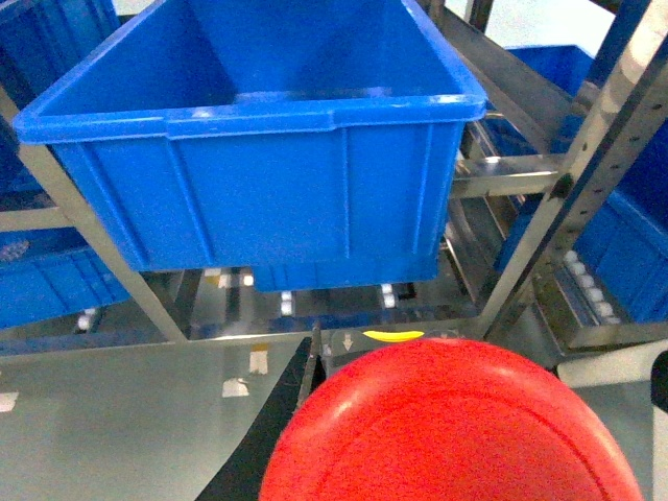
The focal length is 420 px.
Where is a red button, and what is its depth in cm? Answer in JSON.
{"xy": [449, 423], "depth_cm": 5.5}
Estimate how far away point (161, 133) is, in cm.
31.1
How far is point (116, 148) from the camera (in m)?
0.326
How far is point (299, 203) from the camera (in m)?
0.372
